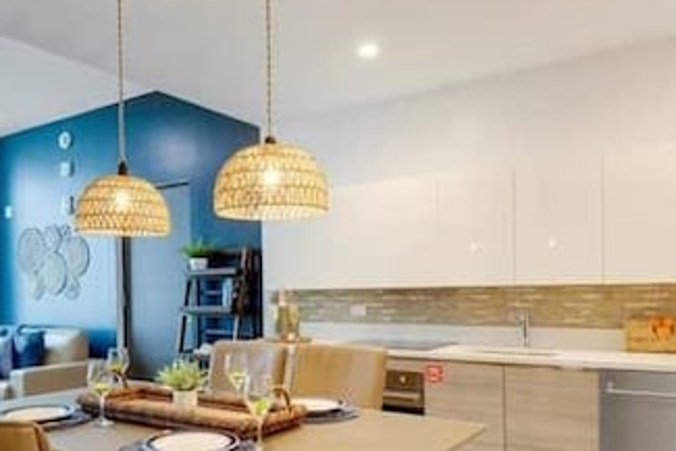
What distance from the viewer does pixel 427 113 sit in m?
4.16

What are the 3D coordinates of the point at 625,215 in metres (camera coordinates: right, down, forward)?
(1.41, -0.03, 3.35)

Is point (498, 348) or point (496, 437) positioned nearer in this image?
point (496, 437)

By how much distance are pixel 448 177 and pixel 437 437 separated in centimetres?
223

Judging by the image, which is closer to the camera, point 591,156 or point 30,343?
point 591,156

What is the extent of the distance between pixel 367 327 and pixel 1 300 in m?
4.54

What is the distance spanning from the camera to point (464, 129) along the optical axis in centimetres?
404

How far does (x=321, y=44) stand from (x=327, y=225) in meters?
1.23

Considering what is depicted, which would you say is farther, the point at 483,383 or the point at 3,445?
the point at 483,383

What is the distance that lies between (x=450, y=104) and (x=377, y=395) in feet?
7.38

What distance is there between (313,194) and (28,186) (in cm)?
535

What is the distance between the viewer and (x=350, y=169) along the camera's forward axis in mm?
4379

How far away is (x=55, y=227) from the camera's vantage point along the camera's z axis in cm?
597

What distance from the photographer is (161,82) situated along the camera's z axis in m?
3.77

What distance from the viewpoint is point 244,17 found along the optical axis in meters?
2.97

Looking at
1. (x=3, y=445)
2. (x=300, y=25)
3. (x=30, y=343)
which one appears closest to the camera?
(x=3, y=445)

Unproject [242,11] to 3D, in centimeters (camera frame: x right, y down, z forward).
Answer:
(-46, -97, 291)

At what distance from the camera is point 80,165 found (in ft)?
19.1

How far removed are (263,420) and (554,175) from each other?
2401 millimetres

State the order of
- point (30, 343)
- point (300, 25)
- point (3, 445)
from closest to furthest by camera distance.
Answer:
point (3, 445) → point (300, 25) → point (30, 343)

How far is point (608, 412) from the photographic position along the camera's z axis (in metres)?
2.96

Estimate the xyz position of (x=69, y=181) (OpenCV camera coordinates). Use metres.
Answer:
(-2.70, -0.44, 5.89)

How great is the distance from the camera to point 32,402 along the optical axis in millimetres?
2230
